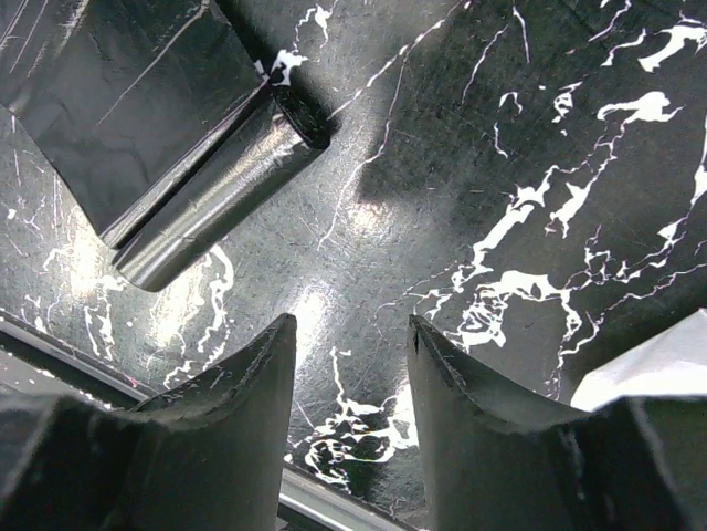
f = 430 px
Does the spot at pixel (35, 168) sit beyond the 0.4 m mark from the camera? No
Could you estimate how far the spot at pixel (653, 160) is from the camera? About 0.150 m
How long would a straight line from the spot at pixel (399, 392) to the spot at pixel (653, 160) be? About 0.161 m
